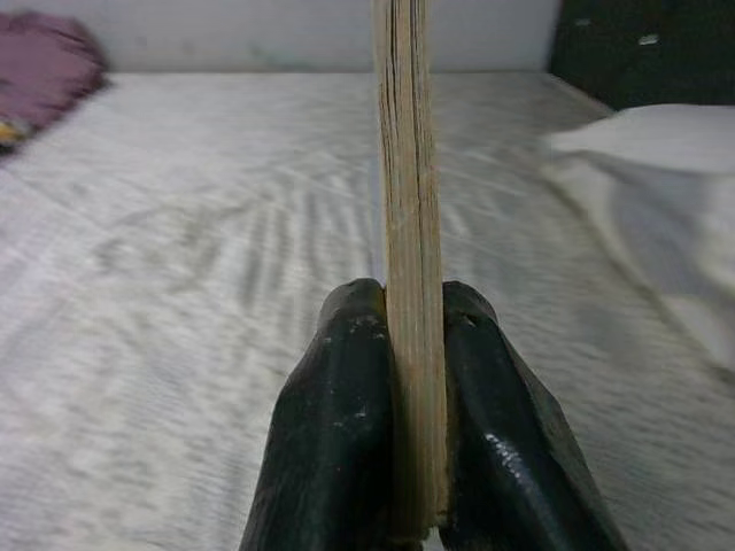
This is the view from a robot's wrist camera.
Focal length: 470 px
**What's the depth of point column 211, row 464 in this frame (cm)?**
35

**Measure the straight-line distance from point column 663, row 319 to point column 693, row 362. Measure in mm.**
62

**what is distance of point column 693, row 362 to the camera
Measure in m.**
0.46

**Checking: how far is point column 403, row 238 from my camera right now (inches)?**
3

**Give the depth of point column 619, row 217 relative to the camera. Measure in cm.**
56

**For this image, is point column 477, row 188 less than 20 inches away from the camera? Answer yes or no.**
No.

